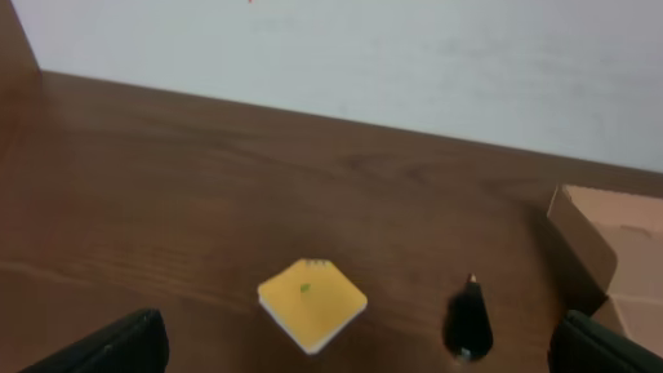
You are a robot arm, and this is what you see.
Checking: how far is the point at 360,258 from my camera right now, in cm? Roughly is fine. Maybe 47 cm.
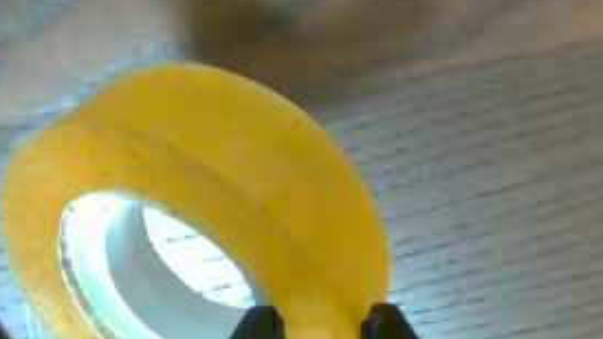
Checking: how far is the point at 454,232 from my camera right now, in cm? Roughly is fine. Maybe 17 cm.
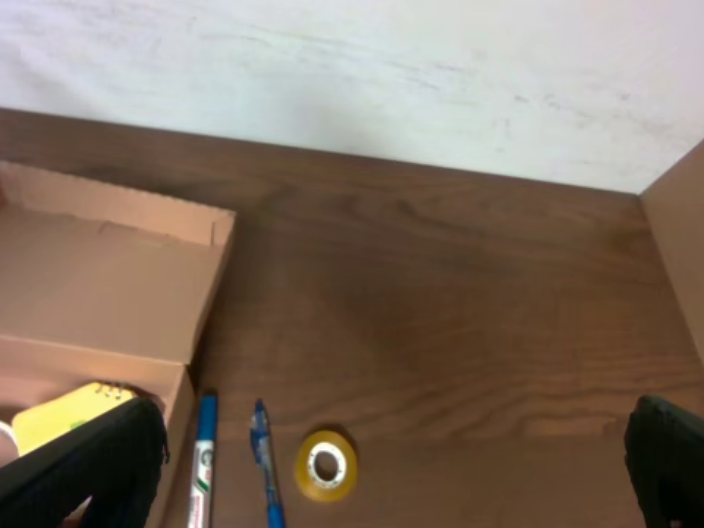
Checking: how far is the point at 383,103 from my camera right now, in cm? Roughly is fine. Maybe 55 cm.
